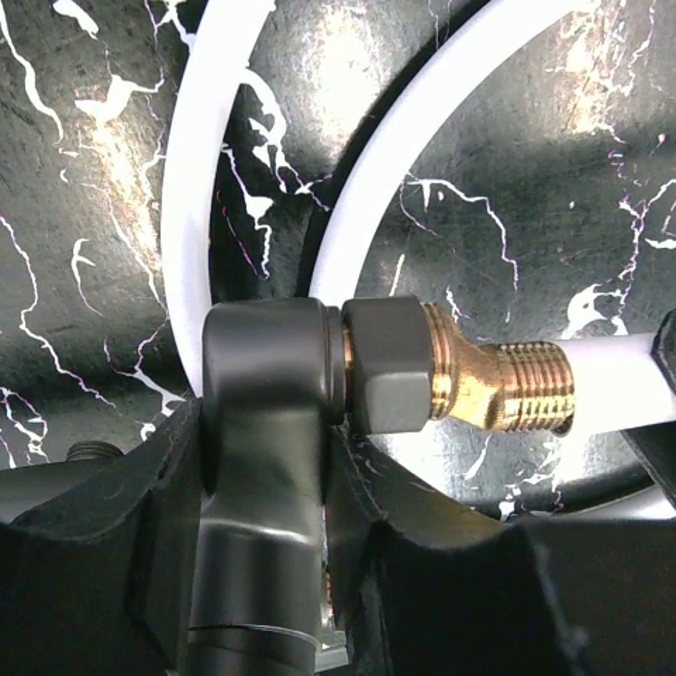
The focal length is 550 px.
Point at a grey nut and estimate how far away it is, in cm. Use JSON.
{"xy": [390, 348], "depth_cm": 10.4}
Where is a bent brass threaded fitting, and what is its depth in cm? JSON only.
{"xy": [507, 387], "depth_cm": 11.4}
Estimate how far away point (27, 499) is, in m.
0.151
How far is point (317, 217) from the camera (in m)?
0.170
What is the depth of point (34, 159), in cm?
15.3
